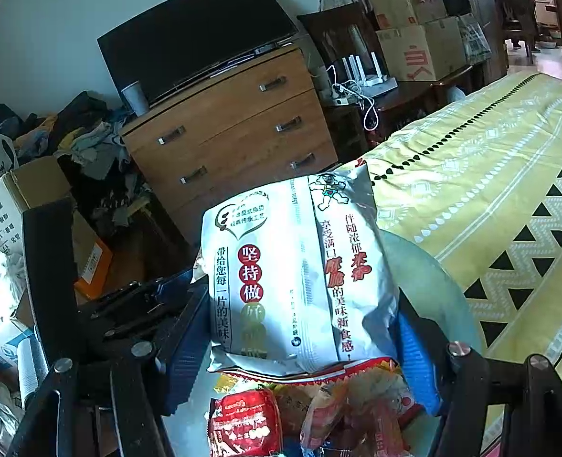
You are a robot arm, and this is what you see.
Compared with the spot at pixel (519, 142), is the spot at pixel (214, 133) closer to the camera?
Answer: No
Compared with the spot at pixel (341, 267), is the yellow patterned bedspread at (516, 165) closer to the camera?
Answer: No
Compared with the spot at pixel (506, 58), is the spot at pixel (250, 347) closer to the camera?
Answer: Yes
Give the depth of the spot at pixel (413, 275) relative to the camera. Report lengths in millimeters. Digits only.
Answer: 248
